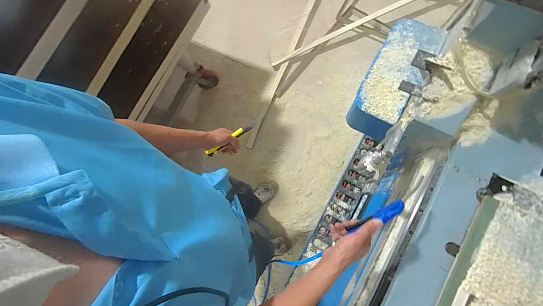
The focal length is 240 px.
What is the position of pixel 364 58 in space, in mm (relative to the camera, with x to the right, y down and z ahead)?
(639, -653, 1636)

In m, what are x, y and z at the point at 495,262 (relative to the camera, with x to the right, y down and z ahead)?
(0.580, 0.284, 0.614)

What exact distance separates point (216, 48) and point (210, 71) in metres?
0.34

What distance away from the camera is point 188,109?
1.84 m

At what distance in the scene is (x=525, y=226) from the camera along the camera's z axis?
0.63m

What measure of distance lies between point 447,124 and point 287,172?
3.164 ft

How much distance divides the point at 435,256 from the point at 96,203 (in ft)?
2.65

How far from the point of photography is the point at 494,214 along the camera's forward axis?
2.117ft

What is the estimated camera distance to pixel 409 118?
0.73m

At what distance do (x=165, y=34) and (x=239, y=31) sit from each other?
1.01 metres

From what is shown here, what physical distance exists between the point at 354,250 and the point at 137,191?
41.5 cm

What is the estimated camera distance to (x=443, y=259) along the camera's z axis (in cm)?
65.6

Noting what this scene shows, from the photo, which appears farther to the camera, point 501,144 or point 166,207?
point 501,144

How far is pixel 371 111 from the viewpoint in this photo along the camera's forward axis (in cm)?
82.2

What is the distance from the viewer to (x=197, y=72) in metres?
1.51

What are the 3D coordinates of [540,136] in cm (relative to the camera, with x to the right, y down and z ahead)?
(77.4, -4.9, 68.3)

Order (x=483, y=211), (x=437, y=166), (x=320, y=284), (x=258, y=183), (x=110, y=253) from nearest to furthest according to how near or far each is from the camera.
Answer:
(x=110, y=253), (x=320, y=284), (x=483, y=211), (x=437, y=166), (x=258, y=183)

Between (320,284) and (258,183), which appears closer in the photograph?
(320,284)

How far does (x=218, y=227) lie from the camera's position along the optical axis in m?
0.38

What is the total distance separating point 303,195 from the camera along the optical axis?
150.2 cm

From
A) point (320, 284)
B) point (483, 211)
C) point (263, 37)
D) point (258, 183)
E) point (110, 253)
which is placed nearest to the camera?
point (110, 253)

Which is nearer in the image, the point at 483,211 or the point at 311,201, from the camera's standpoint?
the point at 483,211

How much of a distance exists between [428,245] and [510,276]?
0.18 meters
